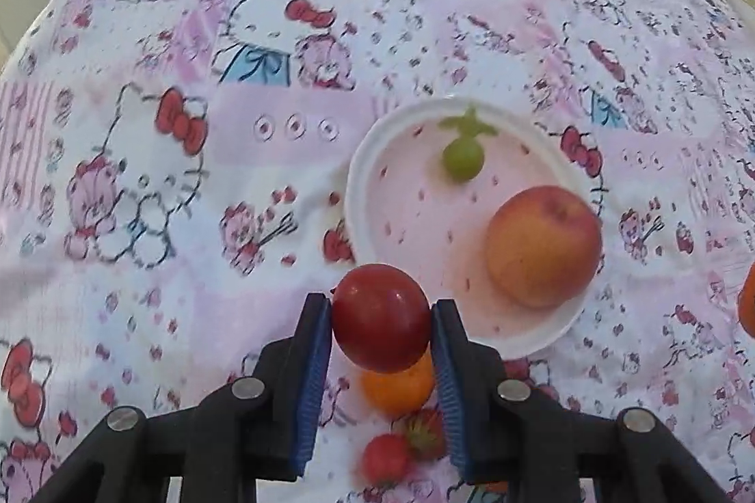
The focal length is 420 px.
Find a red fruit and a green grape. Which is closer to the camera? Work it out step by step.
Red fruit: at (377, 306), depth ~ 11.3 cm
Green grape: at (465, 155), depth ~ 30.5 cm
Comparison: 11.3 < 30.5
Closer: red fruit
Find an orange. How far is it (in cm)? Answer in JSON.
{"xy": [404, 392], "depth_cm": 21.4}
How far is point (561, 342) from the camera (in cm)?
27.3
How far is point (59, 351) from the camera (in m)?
0.178
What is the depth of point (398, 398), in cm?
21.3
